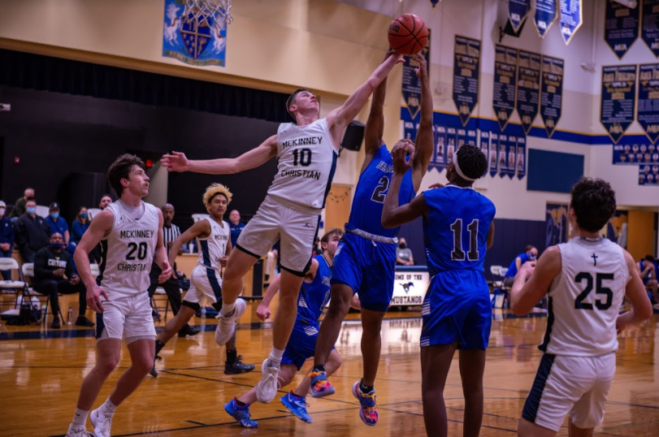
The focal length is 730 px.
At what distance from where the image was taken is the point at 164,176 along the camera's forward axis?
22.2 metres

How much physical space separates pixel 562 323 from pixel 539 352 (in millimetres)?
7304

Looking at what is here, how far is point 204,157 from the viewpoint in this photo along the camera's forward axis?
74.7 feet

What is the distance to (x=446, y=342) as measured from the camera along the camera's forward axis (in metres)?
4.12

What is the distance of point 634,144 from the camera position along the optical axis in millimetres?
24234

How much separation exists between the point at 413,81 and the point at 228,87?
5661 millimetres

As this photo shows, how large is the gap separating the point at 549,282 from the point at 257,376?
4914 mm

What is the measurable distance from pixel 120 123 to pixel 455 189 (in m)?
18.1

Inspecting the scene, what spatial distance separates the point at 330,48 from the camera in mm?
18469

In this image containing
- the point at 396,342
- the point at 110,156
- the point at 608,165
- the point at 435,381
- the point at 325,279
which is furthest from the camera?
the point at 608,165

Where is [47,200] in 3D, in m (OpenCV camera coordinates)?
(-7.52, -0.49, 19.55)

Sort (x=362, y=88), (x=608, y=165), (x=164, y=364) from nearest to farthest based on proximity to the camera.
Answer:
(x=362, y=88) < (x=164, y=364) < (x=608, y=165)

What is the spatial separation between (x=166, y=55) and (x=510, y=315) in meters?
9.51

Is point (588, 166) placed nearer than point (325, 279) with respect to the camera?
No

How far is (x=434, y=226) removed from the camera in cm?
426

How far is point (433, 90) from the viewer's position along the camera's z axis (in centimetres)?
2127

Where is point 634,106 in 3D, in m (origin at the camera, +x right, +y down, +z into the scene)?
(10.12, -3.74, 24.33)

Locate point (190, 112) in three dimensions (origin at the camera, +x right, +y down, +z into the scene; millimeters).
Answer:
(-4256, -3248, 22438)

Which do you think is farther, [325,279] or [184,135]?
[184,135]

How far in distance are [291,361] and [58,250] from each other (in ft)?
21.8

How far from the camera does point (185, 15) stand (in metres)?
15.3

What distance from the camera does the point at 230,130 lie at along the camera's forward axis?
74.9 feet

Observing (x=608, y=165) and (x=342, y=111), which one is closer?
(x=342, y=111)
